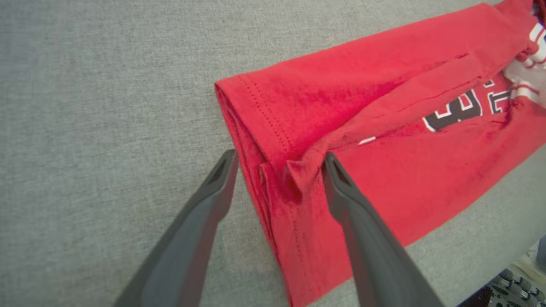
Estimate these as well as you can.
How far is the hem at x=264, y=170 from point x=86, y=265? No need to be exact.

0.09 m.

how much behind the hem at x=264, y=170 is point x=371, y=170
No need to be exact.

0.02 m.

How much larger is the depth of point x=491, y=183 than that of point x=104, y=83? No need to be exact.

0.05 m.

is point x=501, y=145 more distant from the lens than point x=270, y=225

Yes.

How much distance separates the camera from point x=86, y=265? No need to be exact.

0.09 m.

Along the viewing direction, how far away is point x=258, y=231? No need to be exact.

0.12 m.

